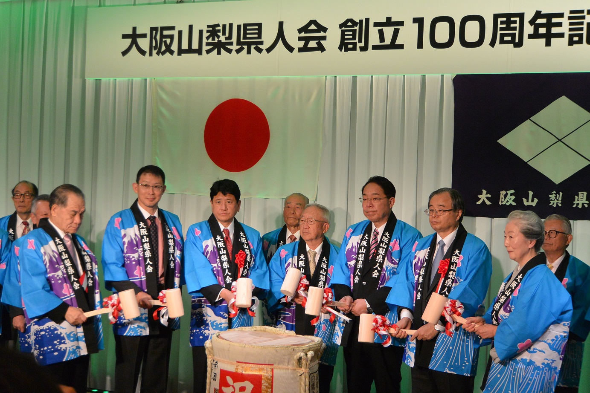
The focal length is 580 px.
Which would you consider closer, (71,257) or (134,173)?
(71,257)

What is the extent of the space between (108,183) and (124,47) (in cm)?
106

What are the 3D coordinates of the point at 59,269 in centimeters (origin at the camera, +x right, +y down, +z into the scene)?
(-115, 36, 283)

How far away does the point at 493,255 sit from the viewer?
3953mm

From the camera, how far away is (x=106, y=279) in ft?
10.6

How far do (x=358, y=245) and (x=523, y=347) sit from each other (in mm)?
1187

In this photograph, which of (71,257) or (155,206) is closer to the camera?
(71,257)

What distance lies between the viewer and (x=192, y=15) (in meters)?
4.35

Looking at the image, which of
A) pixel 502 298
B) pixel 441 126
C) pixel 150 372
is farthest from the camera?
pixel 441 126

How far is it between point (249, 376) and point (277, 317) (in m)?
1.01

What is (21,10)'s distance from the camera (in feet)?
15.6

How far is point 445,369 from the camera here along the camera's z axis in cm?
273

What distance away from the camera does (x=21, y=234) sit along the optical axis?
3996 mm

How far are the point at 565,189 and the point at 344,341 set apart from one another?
179 cm

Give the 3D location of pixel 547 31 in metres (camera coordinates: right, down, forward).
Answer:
(1.64, -1.07, 3.76)

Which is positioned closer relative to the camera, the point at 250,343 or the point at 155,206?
the point at 250,343

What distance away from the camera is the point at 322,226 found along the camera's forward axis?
11.3 feet

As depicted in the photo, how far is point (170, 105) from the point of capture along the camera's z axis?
4.46 metres

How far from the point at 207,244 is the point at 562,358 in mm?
1931

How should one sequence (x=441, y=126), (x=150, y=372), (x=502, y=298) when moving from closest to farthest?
(x=502, y=298)
(x=150, y=372)
(x=441, y=126)

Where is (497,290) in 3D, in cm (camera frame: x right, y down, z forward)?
(138, 64, 395)

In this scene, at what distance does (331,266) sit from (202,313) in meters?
0.81

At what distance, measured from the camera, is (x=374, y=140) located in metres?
4.15
